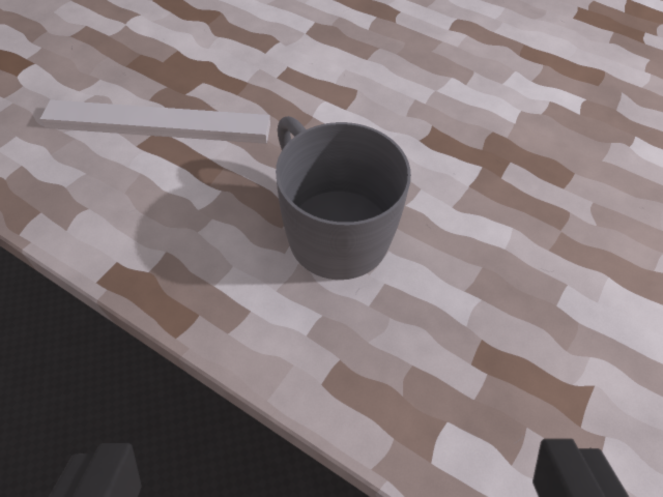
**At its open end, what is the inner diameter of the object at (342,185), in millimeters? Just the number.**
85

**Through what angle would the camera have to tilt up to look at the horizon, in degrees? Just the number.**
57

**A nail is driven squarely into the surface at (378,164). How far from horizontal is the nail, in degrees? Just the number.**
3

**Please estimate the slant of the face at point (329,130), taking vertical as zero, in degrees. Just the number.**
1

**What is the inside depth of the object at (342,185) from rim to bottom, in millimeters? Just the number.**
69

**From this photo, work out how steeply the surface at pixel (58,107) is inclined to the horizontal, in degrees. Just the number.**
0

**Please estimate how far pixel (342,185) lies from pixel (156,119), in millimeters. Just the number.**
177

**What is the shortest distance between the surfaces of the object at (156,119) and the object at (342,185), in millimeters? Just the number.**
38

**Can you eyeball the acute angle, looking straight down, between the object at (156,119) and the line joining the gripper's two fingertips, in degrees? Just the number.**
4

